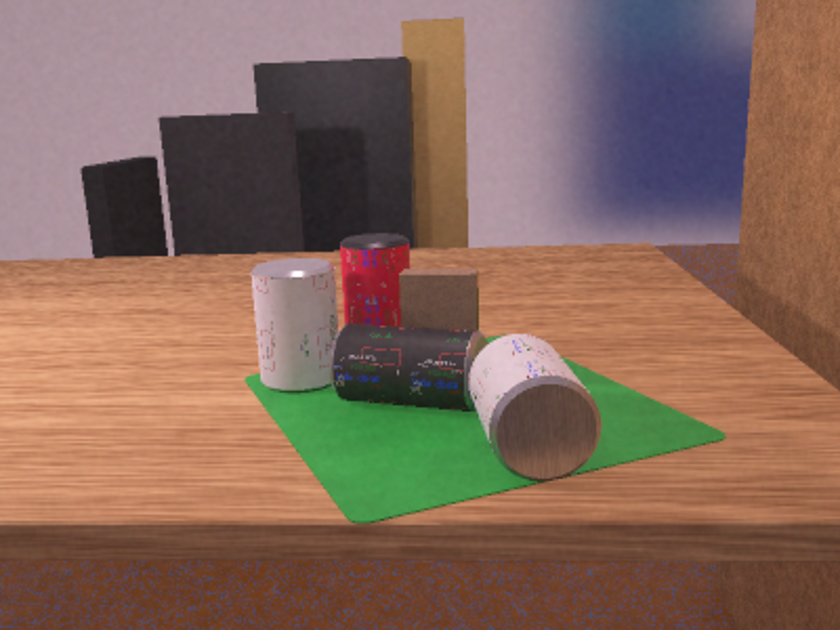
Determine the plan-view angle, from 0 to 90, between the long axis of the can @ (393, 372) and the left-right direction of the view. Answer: About 19°.
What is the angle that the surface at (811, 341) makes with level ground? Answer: About 90°.
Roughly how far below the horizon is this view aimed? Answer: About 14°.
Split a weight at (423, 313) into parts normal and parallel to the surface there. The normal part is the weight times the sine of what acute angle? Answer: About 0°.
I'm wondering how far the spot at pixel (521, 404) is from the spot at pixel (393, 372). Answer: About 158 mm.
